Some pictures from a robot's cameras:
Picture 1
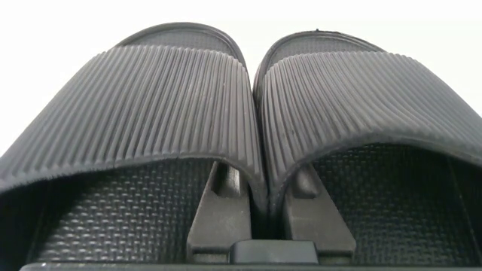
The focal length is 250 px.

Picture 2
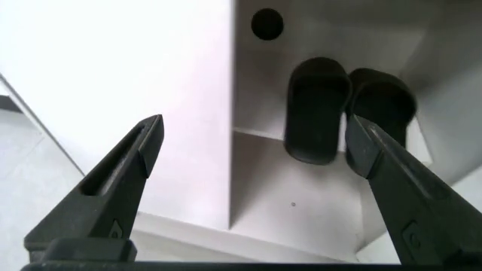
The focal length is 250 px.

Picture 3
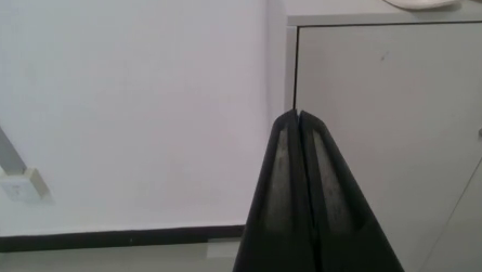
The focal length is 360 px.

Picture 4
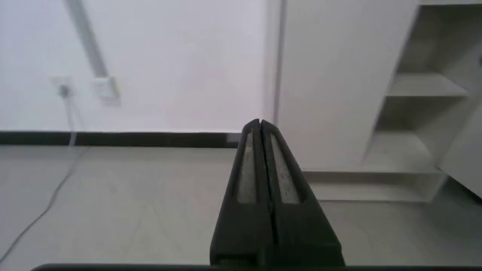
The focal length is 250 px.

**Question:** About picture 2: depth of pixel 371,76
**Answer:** 32.0 centimeters

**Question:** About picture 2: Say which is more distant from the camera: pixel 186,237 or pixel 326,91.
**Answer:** pixel 186,237

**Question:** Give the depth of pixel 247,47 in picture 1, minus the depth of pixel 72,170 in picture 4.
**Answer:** -45.8 centimeters

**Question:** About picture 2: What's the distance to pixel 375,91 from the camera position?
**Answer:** 31.0 centimeters

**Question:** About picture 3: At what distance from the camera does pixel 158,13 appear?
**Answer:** 50.1 centimeters

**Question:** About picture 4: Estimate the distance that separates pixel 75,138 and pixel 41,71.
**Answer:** 21.7 centimeters

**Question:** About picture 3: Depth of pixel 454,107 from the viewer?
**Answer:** 32.2 centimeters

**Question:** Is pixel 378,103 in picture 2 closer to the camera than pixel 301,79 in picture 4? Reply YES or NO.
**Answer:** YES

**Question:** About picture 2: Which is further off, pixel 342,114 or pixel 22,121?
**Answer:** pixel 22,121

